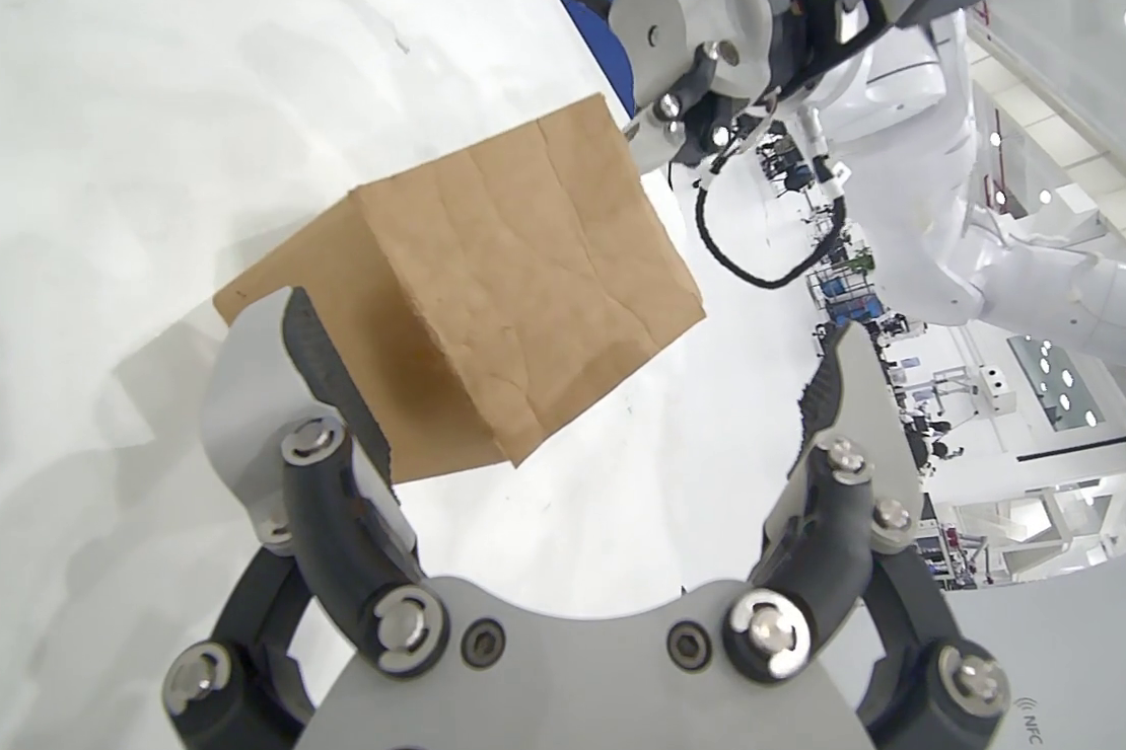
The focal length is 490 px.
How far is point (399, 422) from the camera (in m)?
0.14
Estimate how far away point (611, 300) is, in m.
0.15
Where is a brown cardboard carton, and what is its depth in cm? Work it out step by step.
Position in the image: (486, 289)
Opposite edges: (389, 177), (571, 419)
Size in pixels = √((571 - 389)² + (419 - 177)²) = 303 px
Actual size ≈ 8.0 cm
Distance = focal length × actual size / size in pixels = 490 × 8.0 / 303 = 12.9 cm
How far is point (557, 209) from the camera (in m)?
0.15
